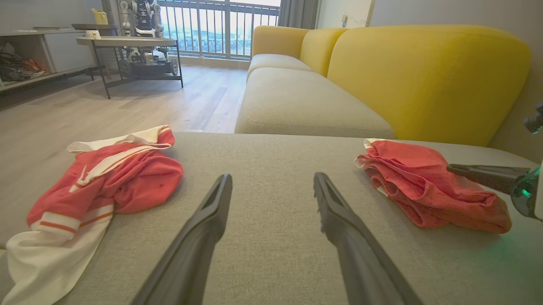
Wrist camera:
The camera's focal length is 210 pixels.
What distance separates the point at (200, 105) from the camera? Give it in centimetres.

Close to 180.9 centimeters.

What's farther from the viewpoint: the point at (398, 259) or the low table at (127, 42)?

The low table at (127, 42) is the more distant one.

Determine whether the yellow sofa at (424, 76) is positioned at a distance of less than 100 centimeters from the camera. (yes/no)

yes

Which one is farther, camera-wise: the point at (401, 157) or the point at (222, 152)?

Looks like the point at (222, 152).

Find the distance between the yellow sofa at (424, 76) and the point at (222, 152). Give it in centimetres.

Around 70.2 centimeters.

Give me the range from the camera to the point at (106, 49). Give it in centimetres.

Maybe 235.1 centimeters.

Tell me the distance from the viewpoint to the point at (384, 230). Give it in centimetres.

Roughly 26.0 centimeters.

